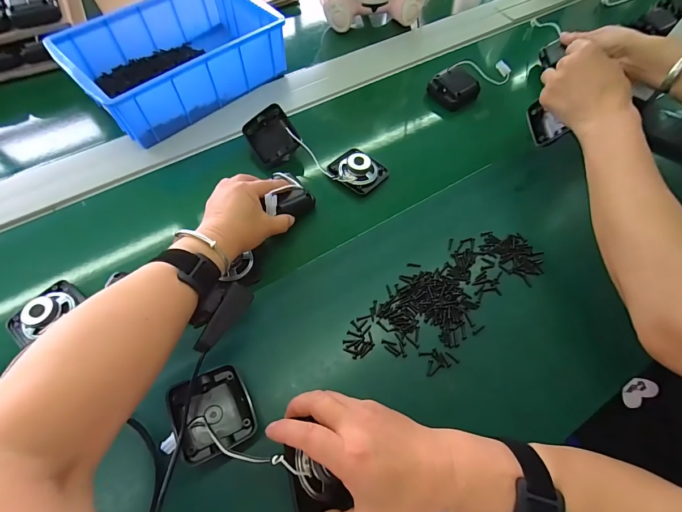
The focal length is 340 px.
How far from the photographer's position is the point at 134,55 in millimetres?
576

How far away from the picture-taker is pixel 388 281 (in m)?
0.409

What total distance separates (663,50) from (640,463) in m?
0.581

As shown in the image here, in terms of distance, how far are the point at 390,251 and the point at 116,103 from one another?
39.0 centimetres

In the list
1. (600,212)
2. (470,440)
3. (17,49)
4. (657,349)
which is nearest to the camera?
(470,440)

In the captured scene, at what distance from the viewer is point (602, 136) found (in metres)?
0.370

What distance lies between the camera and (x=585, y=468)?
0.249m

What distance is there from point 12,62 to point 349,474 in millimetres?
782

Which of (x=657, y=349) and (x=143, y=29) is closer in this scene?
(x=657, y=349)

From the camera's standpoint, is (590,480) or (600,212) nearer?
(590,480)

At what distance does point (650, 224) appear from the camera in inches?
12.34

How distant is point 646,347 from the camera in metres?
0.317

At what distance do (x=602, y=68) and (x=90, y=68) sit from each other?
712mm

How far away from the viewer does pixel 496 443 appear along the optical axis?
270 millimetres

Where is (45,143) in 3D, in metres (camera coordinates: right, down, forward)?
(-0.623, -0.237, 0.721)

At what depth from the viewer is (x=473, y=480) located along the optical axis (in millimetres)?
242

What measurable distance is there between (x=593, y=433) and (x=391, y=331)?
443mm

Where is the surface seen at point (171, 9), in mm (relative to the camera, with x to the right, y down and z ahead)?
(-284, -415, 576)

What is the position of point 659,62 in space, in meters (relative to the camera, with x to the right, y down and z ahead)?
(0.442, -0.269, 0.475)

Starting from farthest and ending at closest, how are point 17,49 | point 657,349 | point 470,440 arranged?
point 17,49, point 657,349, point 470,440

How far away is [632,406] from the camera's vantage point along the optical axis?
497mm

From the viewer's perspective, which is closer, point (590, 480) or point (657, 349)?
point (590, 480)

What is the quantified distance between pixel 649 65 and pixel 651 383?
0.449 meters
